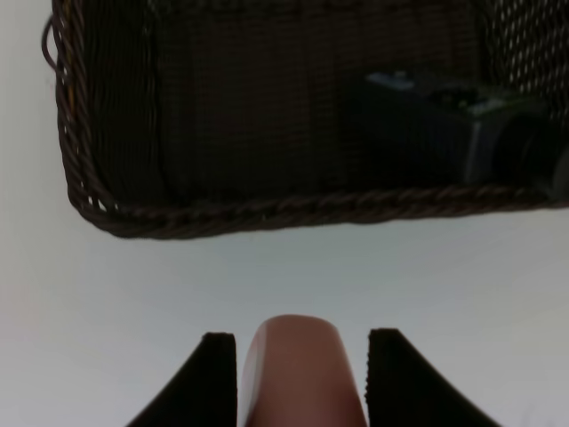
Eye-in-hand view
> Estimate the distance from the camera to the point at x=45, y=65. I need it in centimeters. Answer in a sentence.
I'd estimate 36.1 cm.
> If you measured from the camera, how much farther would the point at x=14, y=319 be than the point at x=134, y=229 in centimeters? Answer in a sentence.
I'd say 8.3 cm.
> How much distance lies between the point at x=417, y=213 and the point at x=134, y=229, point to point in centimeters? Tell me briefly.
Approximately 13.9 cm.
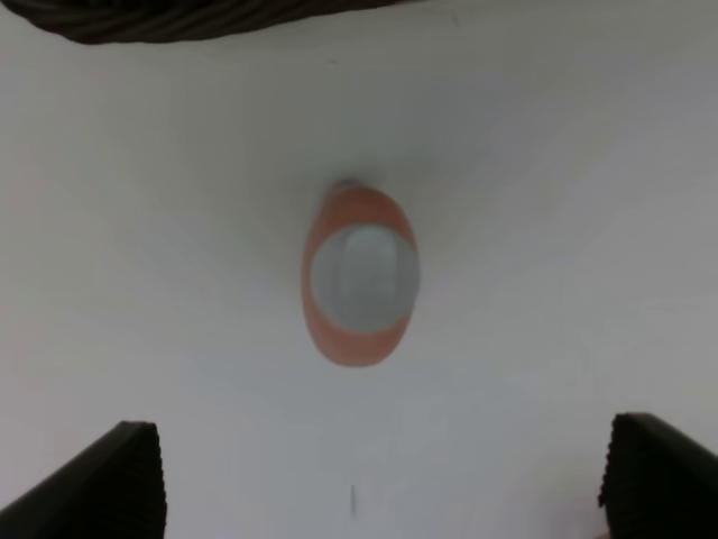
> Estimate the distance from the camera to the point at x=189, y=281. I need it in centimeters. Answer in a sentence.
I'd estimate 27.1 cm.
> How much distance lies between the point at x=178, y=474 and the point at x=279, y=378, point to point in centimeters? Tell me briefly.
Approximately 5.6 cm.
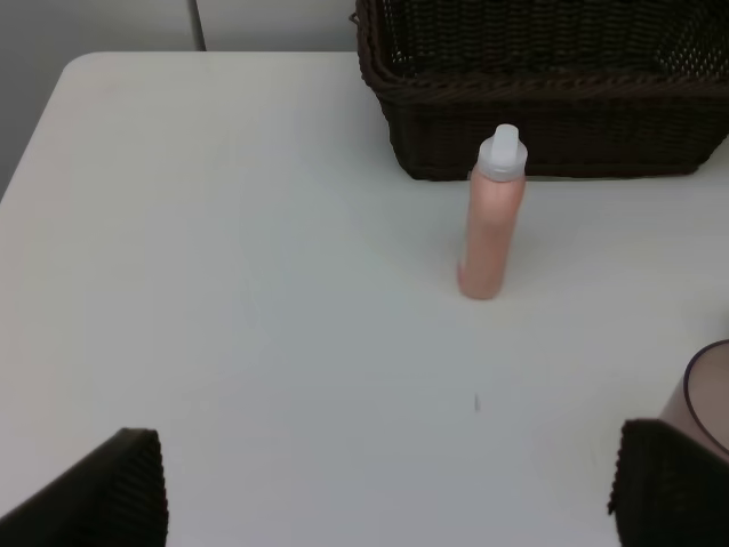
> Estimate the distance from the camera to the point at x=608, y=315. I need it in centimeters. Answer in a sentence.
I'd estimate 45.6 cm.
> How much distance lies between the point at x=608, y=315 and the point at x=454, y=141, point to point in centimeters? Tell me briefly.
Approximately 16.3 cm.
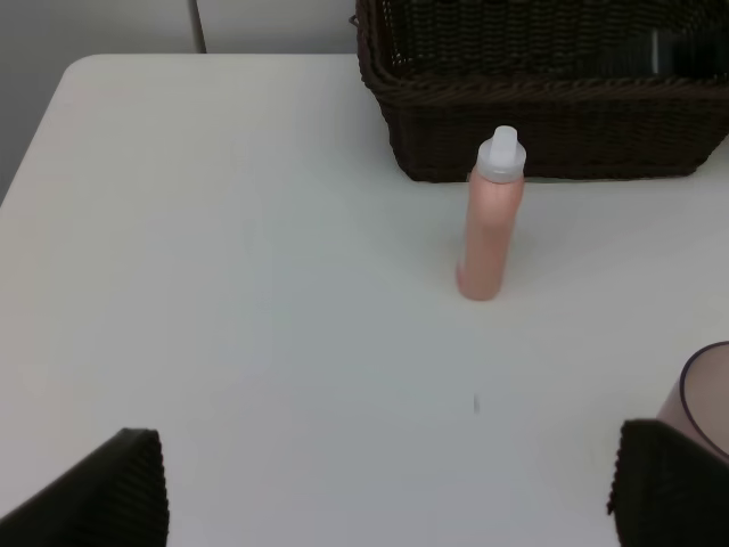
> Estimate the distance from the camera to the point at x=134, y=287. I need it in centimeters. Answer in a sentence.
I'd estimate 47.4 cm.
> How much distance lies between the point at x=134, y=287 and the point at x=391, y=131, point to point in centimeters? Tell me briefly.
Approximately 21.4 cm.
